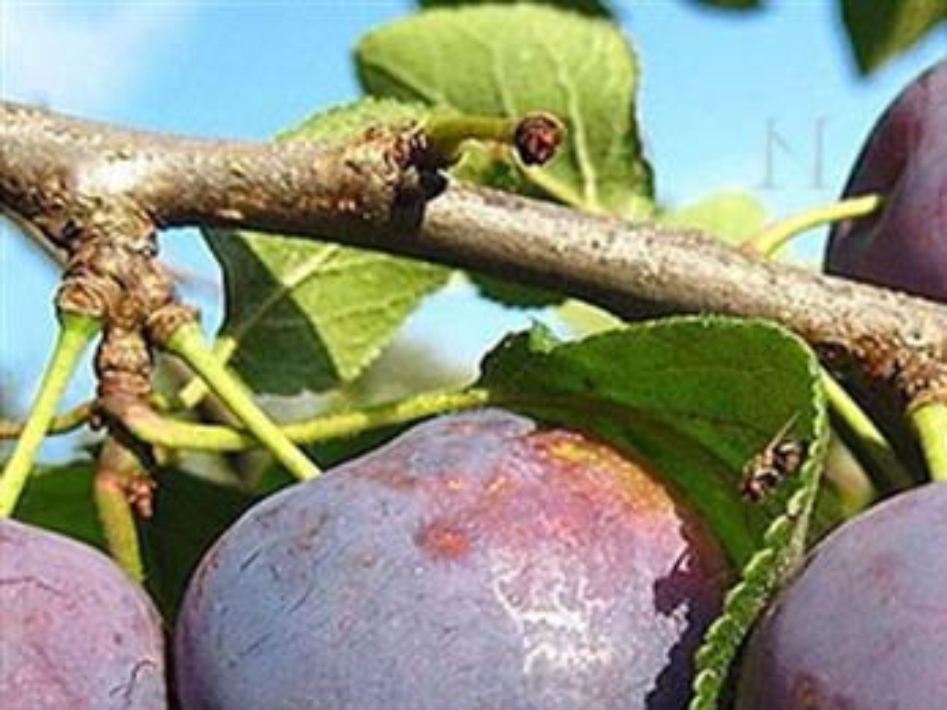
Taking its longest dimension, the fruit stem at x=301, y=430 measures about 2.6 centimeters.
The distance from the camera to the leaf at x=705, y=457 comes out to 26.8 centimeters.
